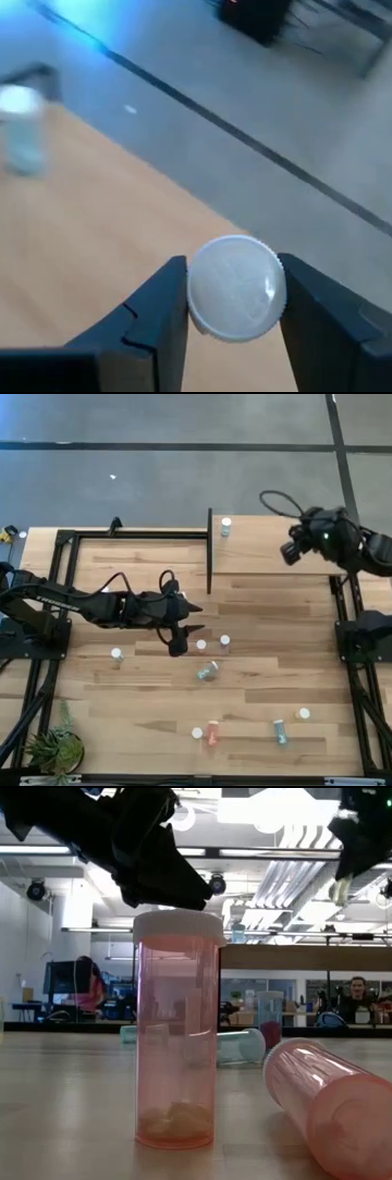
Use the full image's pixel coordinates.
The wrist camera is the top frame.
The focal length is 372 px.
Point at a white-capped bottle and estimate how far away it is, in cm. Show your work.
Pixel: (236, 288)
Opposite edges: (236, 234), (236, 342)
Size in pixels = 342 − 234 = 108 px
Physical size ≈ 2.6 cm
Distance from the camera = focal length × physical size ÷ size in pixels = 372 × 2.6 ÷ 108 = 9.0 cm
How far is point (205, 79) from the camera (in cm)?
217.2
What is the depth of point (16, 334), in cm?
20.6
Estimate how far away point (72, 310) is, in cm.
22.2
